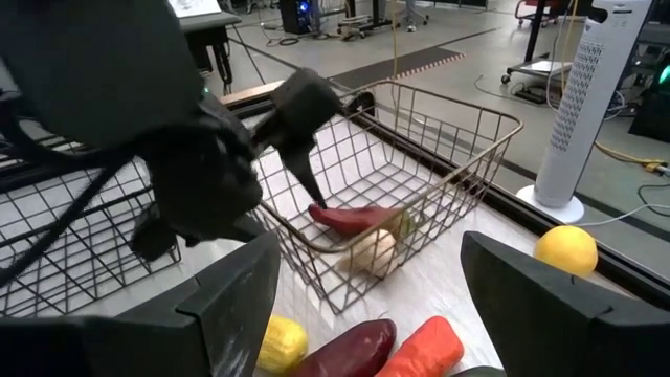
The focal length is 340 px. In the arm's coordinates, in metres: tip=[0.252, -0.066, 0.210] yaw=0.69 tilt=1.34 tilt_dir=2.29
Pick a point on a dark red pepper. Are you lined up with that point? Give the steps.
Dark red pepper: pixel (351, 349)
Spot straight below the gripper: below the image
Error right in the image ≈ -0.020 m
Error up in the image ≈ 0.079 m
Image right, in the arm's axes = (cos(yaw), sin(yaw)) = (cos(0.69), sin(0.69)) = (0.771, 0.637)
Image up, in the arm's axes = (-sin(yaw), cos(yaw)) = (-0.637, 0.771)
Move = error right * image right + error up * image up = -0.020 * (0.771, 0.637) + 0.079 * (-0.637, 0.771) = (-0.066, 0.048) m
Goal = tip + move = (0.252, -0.066) + (-0.066, 0.048) = (0.186, -0.018) m
Length of the move = sqrt((-0.066)^2 + 0.048^2) = 0.082 m
Lined up (within 0.02 m)? 0.082 >= 0.02, so no
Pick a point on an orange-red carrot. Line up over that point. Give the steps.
Orange-red carrot: pixel (420, 351)
Spot straight below the gripper: below the image
Error right in the image ≈ 0.035 m
Error up in the image ≈ 0.074 m
Image right, in the arm's axes = (cos(yaw), sin(yaw)) = (cos(0.69), sin(0.69)) = (0.771, 0.637)
Image up, in the arm's axes = (-sin(yaw), cos(yaw)) = (-0.637, 0.771)
Move = error right * image right + error up * image up = 0.035 * (0.771, 0.637) + 0.074 * (-0.637, 0.771) = (-0.020, 0.079) m
Goal = tip + move = (0.252, -0.066) + (-0.020, 0.079) = (0.232, 0.013) m
Length of the move = sqrt((-0.020)^2 + 0.079^2) = 0.081 m
Already lined up (within 0.02 m)? 0.081 >= 0.02, so no
